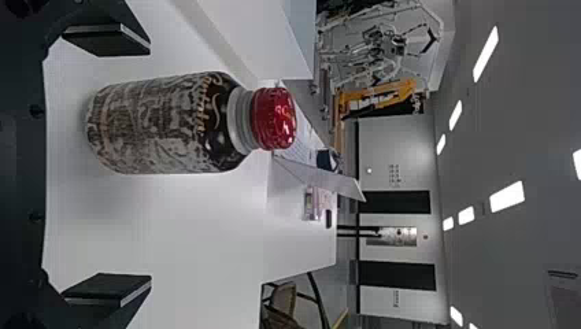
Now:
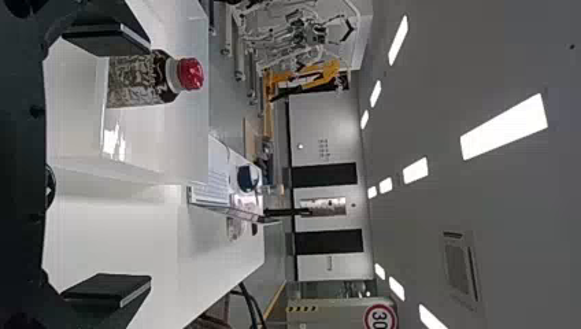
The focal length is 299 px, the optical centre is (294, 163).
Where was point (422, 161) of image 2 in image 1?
[516, 185]
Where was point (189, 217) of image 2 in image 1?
[273, 173]
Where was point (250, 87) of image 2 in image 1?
[323, 102]
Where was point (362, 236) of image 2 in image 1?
[435, 273]
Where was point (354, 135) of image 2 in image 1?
[428, 161]
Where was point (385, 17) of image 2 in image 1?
[470, 32]
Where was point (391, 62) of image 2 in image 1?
[475, 78]
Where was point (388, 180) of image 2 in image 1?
[469, 209]
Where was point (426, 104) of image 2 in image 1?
[522, 120]
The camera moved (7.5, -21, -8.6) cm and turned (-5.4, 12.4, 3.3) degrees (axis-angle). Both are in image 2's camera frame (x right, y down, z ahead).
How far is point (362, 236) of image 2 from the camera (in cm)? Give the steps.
In image 1: (435, 273)
Lens distortion: small
With the camera's turn undone = (435, 273) rotated by (5.4, -12.4, -3.3) degrees = (364, 230)
Parallax in y = 230 - 236 = -6 px, too small to triangulate
Depth ≈ 919.8 cm
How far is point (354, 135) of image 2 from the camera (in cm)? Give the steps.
In image 1: (428, 161)
Lens distortion: small
With the camera's turn undone = (428, 161) rotated by (5.4, -12.4, -3.3) degrees = (356, 128)
Parallax in y = 128 - 135 = -7 px, too small to triangulate
Depth ≈ 916.0 cm
